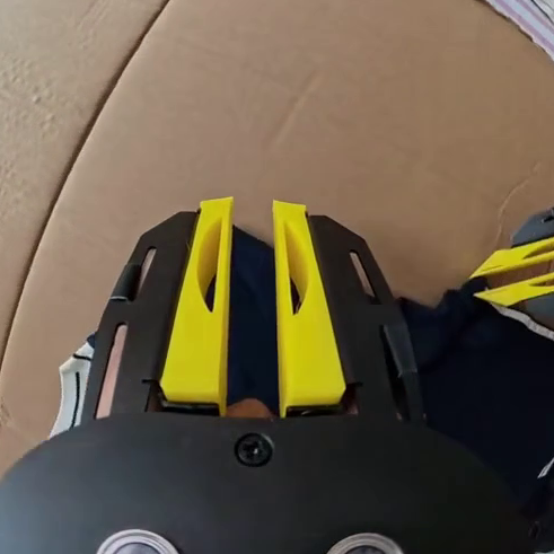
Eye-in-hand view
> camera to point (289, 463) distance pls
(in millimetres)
54
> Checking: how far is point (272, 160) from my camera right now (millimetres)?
289
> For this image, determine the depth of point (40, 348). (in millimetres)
295
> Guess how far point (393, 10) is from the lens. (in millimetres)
270
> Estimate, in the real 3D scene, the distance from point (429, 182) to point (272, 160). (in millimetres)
169
